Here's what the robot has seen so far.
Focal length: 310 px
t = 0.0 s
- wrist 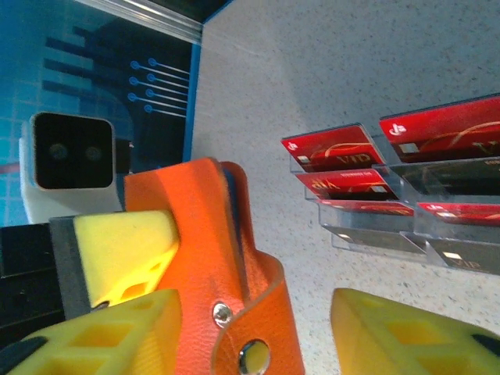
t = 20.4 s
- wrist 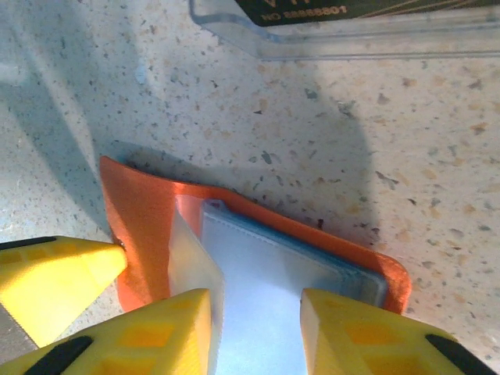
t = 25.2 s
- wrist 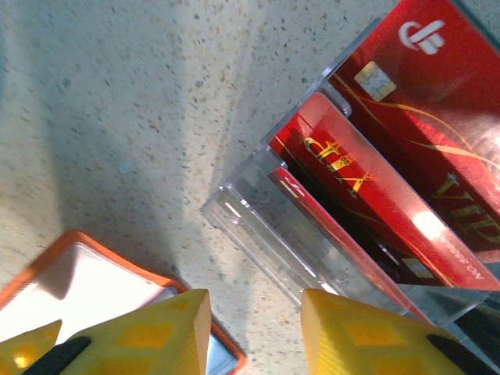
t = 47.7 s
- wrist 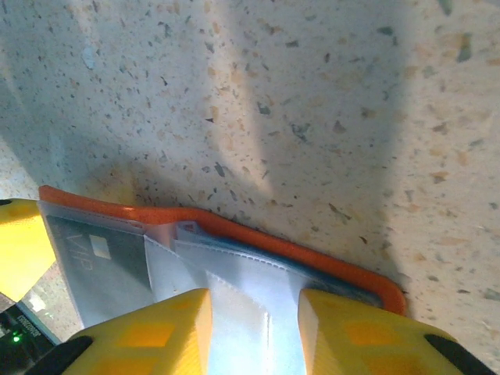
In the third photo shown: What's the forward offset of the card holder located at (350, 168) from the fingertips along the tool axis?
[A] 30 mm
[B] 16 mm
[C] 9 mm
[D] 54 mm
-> [A] 30 mm
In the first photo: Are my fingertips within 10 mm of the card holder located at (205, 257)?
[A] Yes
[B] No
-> [B] No
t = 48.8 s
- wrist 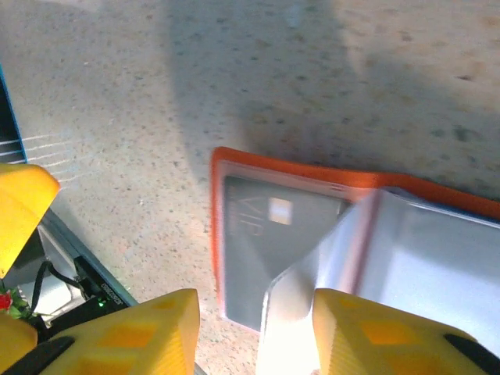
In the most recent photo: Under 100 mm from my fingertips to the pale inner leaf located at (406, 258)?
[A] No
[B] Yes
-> [B] Yes
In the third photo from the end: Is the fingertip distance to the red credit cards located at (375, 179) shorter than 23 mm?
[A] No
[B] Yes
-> [A] No
